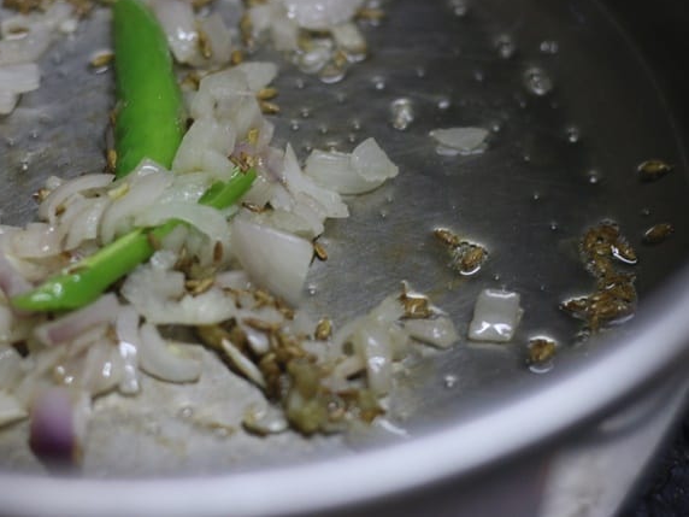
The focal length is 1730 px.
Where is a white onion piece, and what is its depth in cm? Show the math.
Location: (193, 310)
Opposite edges: (143, 315), (234, 305)
Span in pixels = √((234 − 143)² + (315 − 305)²) = 92 px
True span ≈ 1.8 cm
Depth = focal length × true span / span in pixels = 1730 × 1.8 / 92 = 33.8 cm
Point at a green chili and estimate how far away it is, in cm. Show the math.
Location: (119, 258)
Opposite edges: (18, 309), (254, 176)
Span in pixels = √((254 − 18)² + (309 − 176)²) = 271 px
True span ≈ 5.3 cm
Depth = focal length × true span / span in pixels = 1730 × 5.3 / 271 = 33.8 cm
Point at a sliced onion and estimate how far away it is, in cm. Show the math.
Location: (189, 216)
Opposite edges: (141, 212), (227, 224)
Span in pixels = √((227 − 141)² + (224 − 212)²) = 87 px
True span ≈ 1.7 cm
Depth = focal length × true span / span in pixels = 1730 × 1.7 / 87 = 33.8 cm
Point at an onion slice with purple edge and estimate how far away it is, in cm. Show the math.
Location: (80, 321)
Opposite edges: (39, 339), (119, 304)
Span in pixels = √((119 − 39)² + (339 − 304)²) = 87 px
True span ≈ 1.7 cm
Depth = focal length × true span / span in pixels = 1730 × 1.7 / 87 = 33.8 cm
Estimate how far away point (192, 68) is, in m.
0.40
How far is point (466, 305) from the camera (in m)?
0.35
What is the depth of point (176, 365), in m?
0.34
